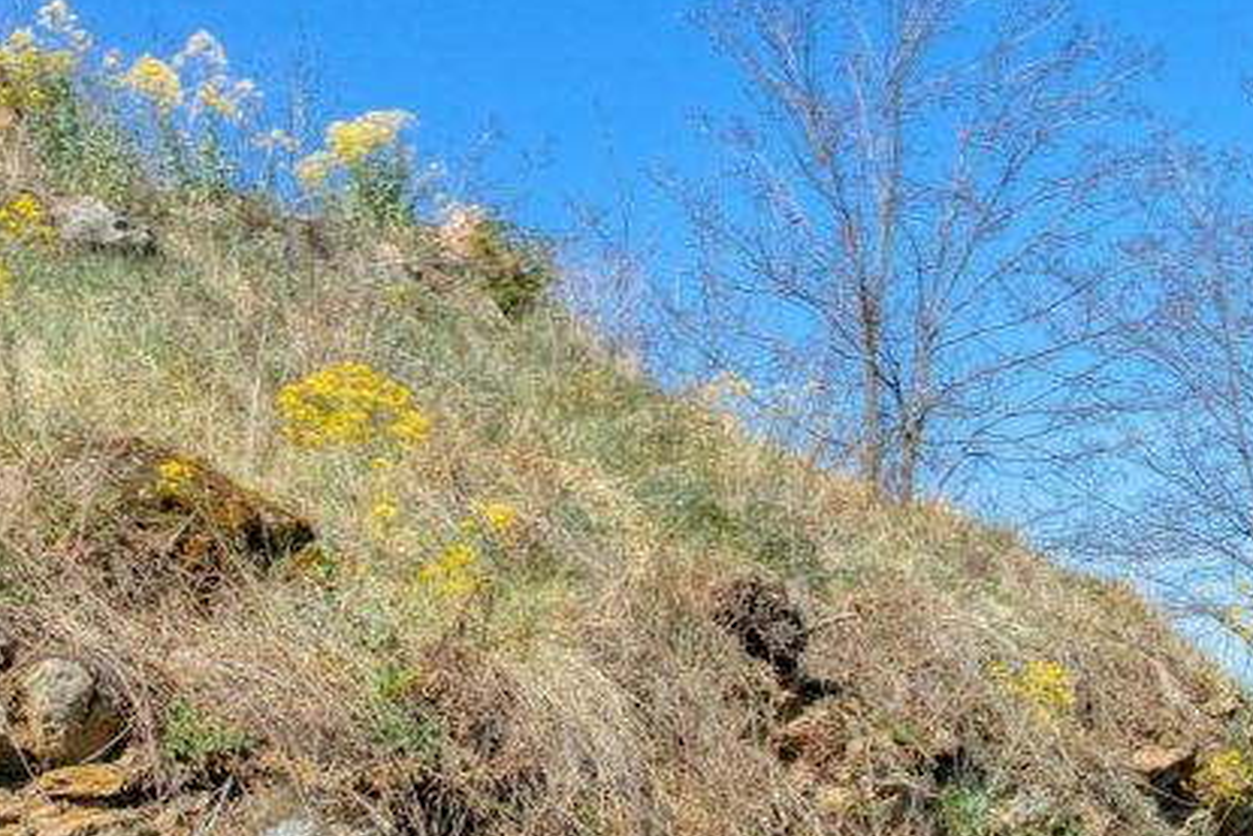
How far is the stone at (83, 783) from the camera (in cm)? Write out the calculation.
Endpoints: (34, 783), (147, 783)
True span ≈ 33.6 cm
Span in the image = 147 − 34 = 113 px
Focal length ≈ 1710 px
Depth = focal length × true span / span in the image = 1710 × 33.6 / 113 = 508.5 cm
